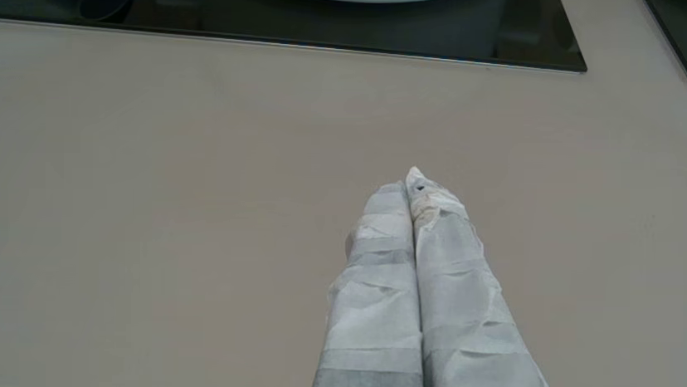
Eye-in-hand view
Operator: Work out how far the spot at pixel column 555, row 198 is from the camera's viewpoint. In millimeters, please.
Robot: 307 millimeters.
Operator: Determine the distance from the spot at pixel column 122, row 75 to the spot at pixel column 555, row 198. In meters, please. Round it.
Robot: 0.29 meters.
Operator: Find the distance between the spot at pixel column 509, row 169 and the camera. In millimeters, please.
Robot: 321 millimeters.
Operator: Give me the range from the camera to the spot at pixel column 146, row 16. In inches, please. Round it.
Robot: 16 inches.
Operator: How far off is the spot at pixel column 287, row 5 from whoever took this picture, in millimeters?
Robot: 433 millimeters.
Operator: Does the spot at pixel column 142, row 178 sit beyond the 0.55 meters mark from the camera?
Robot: Nope.
